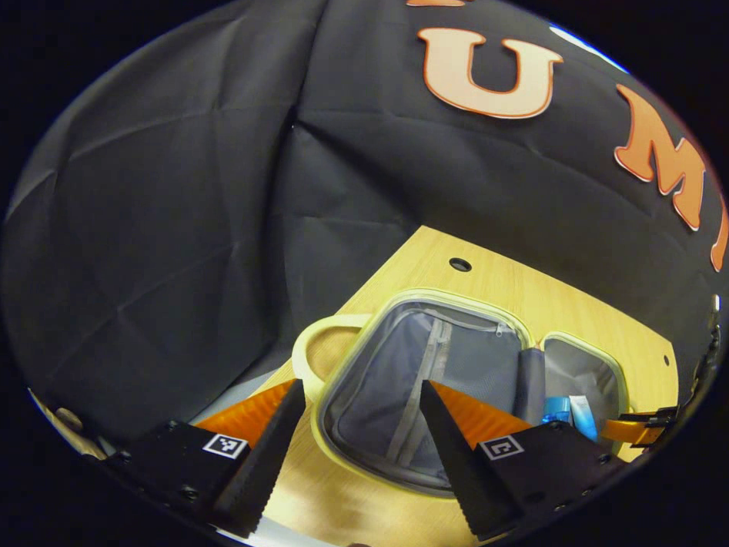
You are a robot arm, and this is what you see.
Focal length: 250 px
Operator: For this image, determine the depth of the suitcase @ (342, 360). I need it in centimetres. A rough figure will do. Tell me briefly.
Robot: The suitcase @ (342, 360) sits 22 centimetres from the camera.
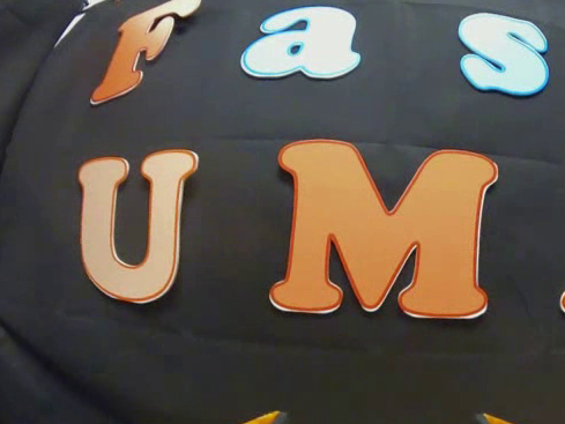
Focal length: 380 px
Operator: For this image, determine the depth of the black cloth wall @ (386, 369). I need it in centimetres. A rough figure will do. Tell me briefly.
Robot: The black cloth wall @ (386, 369) sits 55 centimetres from the camera.
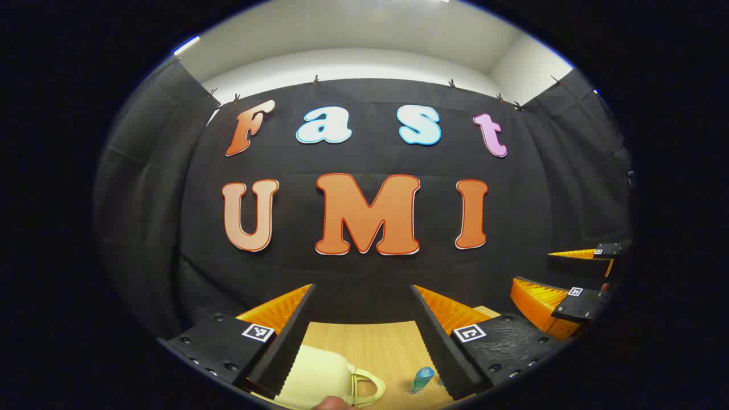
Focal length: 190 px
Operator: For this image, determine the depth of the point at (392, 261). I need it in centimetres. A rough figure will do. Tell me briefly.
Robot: The point at (392, 261) sits 57 centimetres from the camera.
